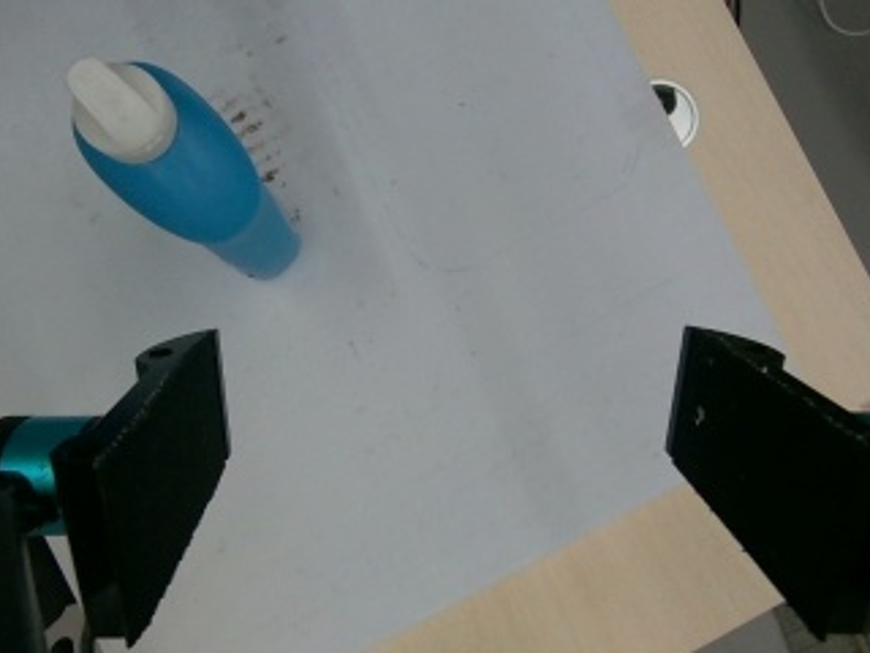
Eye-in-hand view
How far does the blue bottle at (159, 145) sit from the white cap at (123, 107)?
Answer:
About 1.8 centimeters.
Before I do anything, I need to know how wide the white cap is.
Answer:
Looks like 3.3 centimeters.
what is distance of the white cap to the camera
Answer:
About 20.1 centimeters.
